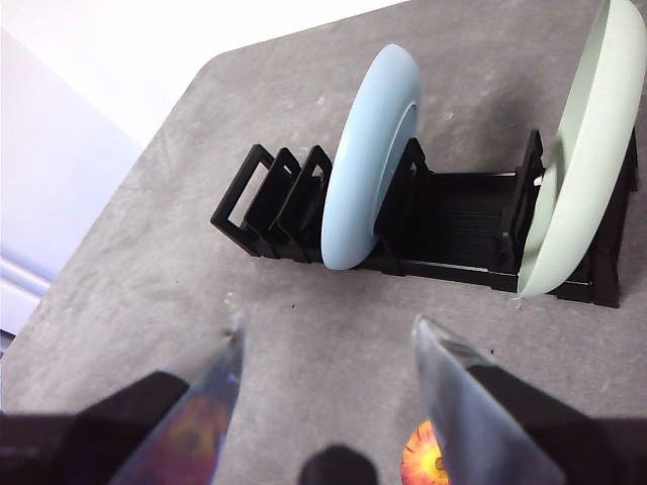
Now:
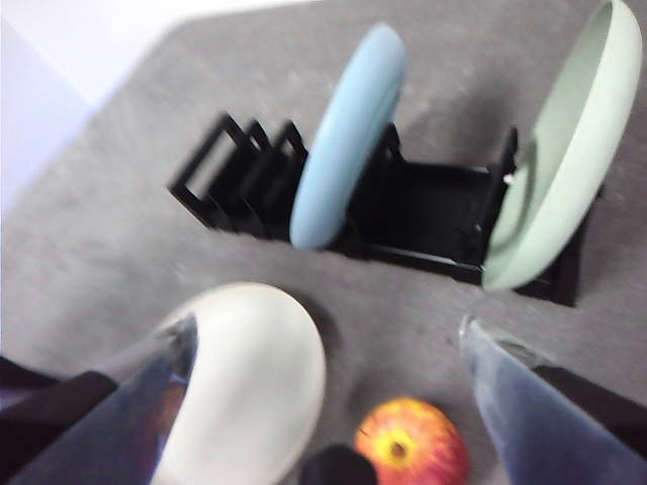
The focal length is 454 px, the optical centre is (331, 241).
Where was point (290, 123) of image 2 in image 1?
[318, 148]
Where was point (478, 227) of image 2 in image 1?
[506, 235]
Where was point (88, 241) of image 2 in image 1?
[146, 277]
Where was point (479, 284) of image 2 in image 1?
[515, 291]
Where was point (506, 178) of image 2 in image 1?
[537, 180]
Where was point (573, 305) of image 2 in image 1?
[617, 305]
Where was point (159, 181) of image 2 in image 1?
[204, 215]
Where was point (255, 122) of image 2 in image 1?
[286, 151]
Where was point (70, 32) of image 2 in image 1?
[115, 81]
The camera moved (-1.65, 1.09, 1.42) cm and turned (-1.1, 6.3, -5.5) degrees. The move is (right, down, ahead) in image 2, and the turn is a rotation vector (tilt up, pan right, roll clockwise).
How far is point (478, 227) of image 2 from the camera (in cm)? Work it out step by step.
Same point in image 1: (506, 235)
Lens distortion: small
Corrected for the turn = (506, 235) rotated by (1.1, -6.3, 5.5) degrees = (451, 241)
Disparity in x = 451 − 478 = -27 px
Pixels from centre = 451 − 331 = 120 px
Depth = (focal length × move right − pixels from centre × move ahead) / disparity = (454 × (-1.65) − 120 × 1.42) / (-27) = (-749.1 − 170.4) / (-27) = -919.5 / (-27) = 34.1 cm
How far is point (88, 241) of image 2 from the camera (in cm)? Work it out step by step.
Same point in image 1: (146, 277)
Lens distortion: small
Corrected for the turn = (146, 277) rotated by (1.1, -6.3, 5.5) degrees = (83, 249)
Disparity in y = 249 − 241 = 8 px, too small to triangulate
Estimated depth ≈ 62.8 cm
